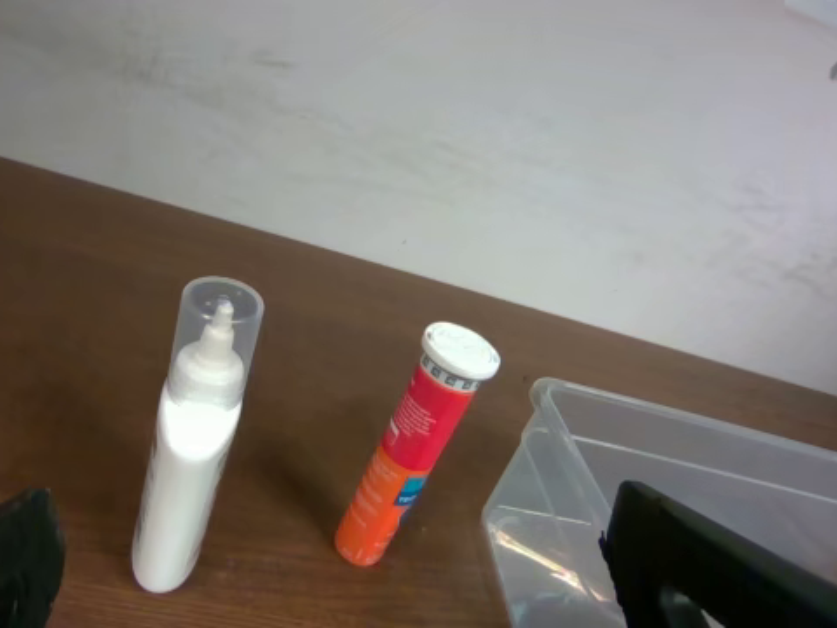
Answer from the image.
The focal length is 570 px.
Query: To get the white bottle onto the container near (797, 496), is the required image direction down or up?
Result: down
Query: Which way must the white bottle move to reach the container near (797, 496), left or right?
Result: right
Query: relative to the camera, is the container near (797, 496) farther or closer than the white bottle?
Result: farther
